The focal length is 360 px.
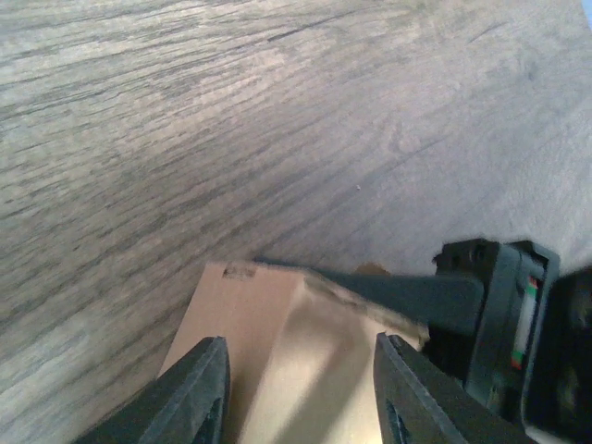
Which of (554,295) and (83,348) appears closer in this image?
(554,295)

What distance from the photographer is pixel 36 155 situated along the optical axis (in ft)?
0.487

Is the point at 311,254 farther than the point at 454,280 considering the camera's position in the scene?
Yes

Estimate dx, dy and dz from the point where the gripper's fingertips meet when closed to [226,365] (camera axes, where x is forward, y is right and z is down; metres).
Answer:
(0.001, -0.020, 0.003)

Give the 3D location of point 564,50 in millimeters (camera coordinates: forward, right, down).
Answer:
(384, 284, -187)

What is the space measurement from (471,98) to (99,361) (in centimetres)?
31.2

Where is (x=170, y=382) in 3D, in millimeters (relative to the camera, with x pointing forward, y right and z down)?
(66, -24, 29)

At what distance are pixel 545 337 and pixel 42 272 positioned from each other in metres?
0.191

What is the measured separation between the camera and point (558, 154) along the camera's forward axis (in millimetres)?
353

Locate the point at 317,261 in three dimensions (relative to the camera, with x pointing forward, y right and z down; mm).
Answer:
(207, 10, 21)

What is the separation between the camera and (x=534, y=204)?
32.2cm

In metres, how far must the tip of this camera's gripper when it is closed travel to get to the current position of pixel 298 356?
0.005

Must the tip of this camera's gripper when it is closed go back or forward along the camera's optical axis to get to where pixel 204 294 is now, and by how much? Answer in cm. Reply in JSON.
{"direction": "forward", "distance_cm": 6.2}

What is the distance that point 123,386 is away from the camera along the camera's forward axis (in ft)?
0.505

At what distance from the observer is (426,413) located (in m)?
0.061

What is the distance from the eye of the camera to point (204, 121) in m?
0.185

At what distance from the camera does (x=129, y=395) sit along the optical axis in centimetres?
15.4

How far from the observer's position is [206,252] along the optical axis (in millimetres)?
178

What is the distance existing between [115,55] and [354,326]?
0.530 feet

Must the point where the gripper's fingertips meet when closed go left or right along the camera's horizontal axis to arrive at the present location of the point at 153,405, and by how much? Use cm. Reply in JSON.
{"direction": "left", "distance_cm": 2.4}

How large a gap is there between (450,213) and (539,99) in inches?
7.31

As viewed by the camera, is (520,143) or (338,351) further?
(520,143)

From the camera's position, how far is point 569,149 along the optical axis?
0.365 meters

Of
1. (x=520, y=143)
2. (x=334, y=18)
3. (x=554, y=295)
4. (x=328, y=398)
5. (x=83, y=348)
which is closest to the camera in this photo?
(x=328, y=398)

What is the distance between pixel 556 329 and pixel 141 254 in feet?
0.543

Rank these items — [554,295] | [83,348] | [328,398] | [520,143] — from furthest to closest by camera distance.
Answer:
1. [520,143]
2. [83,348]
3. [554,295]
4. [328,398]

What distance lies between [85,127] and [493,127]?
301 mm
